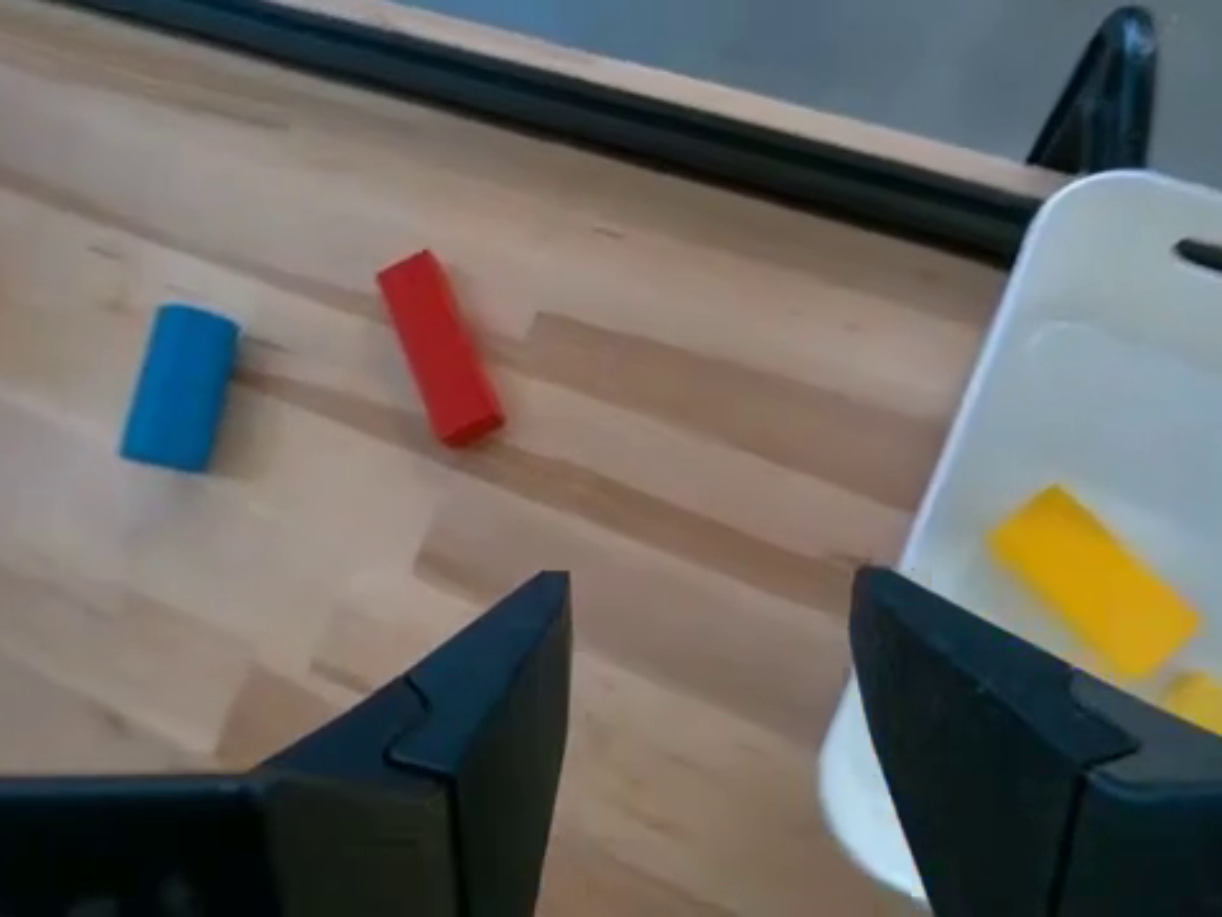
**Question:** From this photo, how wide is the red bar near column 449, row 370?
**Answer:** 2.6 centimetres.

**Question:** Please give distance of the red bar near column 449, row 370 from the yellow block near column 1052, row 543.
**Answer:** 22.3 centimetres.

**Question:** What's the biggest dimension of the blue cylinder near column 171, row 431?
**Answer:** 6.2 centimetres.

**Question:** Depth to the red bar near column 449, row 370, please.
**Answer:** 31.6 centimetres.

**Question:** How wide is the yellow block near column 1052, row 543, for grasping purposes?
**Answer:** 3.1 centimetres.

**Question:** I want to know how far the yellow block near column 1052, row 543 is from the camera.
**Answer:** 27.1 centimetres.

